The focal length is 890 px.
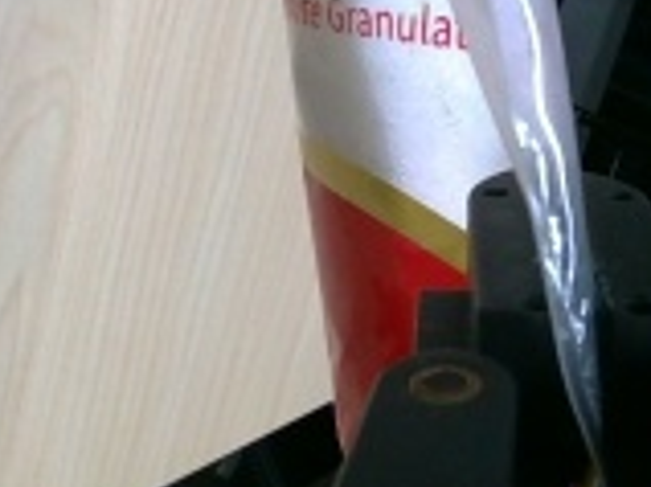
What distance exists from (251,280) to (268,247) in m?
0.020

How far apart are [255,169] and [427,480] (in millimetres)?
405

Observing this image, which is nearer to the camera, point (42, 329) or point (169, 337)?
point (42, 329)

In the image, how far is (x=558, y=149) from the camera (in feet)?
0.262

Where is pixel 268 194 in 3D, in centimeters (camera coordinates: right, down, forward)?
(-2.8, -2.6, 47.8)

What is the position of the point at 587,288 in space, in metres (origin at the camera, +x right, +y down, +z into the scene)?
(0.024, 0.004, 0.080)

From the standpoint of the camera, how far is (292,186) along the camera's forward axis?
19.44 inches

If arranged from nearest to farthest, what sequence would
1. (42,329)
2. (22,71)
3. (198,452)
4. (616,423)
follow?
1. (616,423)
2. (22,71)
3. (42,329)
4. (198,452)

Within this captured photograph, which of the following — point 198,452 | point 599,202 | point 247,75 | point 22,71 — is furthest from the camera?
point 198,452

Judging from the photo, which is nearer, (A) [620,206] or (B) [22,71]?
(A) [620,206]

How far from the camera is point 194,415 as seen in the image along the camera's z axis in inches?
19.86

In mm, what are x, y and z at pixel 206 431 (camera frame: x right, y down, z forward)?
(-63, 104, 522)

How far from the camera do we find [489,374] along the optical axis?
7.2 cm

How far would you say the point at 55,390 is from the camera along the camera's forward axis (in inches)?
15.99

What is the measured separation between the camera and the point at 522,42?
0.259 ft

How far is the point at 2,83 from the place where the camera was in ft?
1.053

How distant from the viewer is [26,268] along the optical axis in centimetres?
36.5

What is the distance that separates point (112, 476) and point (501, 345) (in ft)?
1.363

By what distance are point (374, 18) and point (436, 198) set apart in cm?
2.6

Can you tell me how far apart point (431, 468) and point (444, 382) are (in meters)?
0.012

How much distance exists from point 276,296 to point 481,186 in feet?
1.380

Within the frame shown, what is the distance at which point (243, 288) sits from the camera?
0.494m

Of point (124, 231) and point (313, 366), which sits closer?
point (124, 231)
